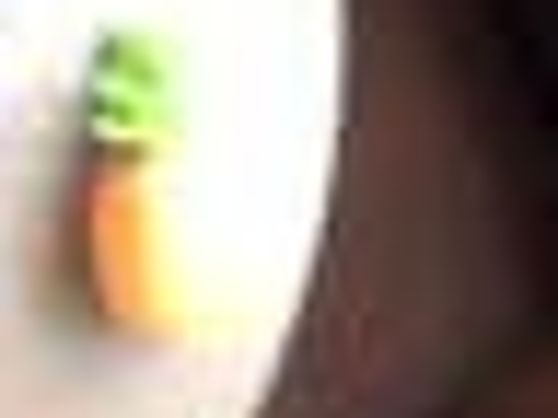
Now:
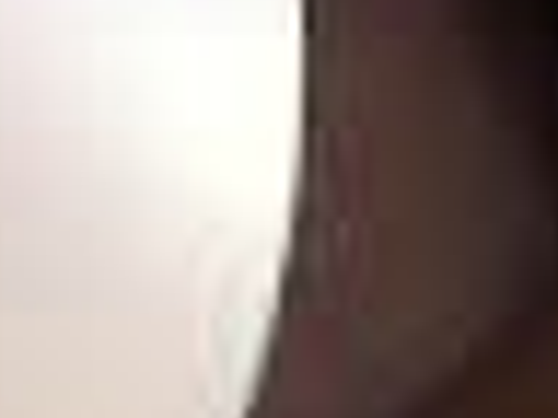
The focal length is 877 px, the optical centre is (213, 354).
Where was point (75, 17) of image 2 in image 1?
[177, 37]
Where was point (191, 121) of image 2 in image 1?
[252, 127]
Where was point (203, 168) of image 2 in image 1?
[257, 164]
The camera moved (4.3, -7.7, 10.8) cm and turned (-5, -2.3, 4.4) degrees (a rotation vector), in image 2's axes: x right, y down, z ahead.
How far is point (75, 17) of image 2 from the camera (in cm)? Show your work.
Match in image 1: (177, 37)
Lens distortion: too large to triangulate
Estimated depth ≈ 36.4 cm
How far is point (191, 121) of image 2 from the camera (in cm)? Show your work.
Match in image 1: (252, 127)
Lens distortion: small
Without the rotation = (252, 127) rotated by (5, 2.3, -4.4) degrees = (268, 39)
Shift in y = 39 − 121 = -82 px
Pixels from centre = 39 − 354 = -315 px
Depth = (focal length × move down − pixels from centre × move ahead) ÷ shift = (877 × (-7.7) − (-315) × 10.8) ÷ (-82) = (-6752.9 − (-3402)) ÷ (-82) = -3350.9 ÷ (-82) = 40.9 cm
